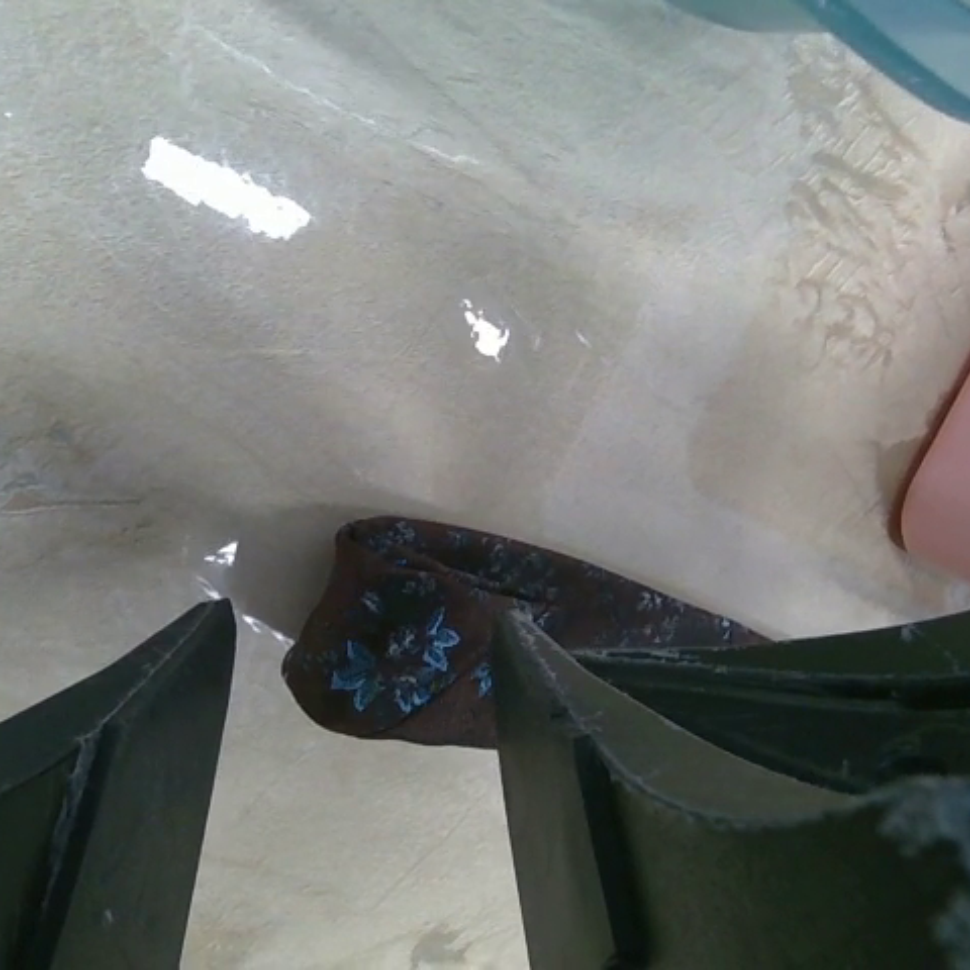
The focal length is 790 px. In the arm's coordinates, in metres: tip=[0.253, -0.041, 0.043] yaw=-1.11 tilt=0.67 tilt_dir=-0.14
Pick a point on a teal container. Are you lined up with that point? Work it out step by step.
Teal container: at (962, 55)
Going straight down, the gripper lands at: (323, 580)
Gap right in the picture ≈ 0.073 m
Gap up in the picture ≈ 0.093 m
Picture right, in the arm's axes = (cos(yaw), sin(yaw)) = (cos(-1.11), sin(-1.11)) = (0.445, -0.896)
Picture up, in the arm's axes = (-sin(yaw), cos(yaw)) = (0.896, 0.445)
Move = gap right · picture right + gap up · picture up = 0.073 · (0.445, -0.896) + 0.093 · (0.896, 0.445) = (0.116, -0.024) m
New position = tip + move = (0.253, -0.041) + (0.116, -0.024) = (0.369, -0.065) m
Distance to move = √(0.116² + (-0.024)²) = 0.118 m
Lined up (within 0.02 m)? 0.118 ≥ 0.02, so no
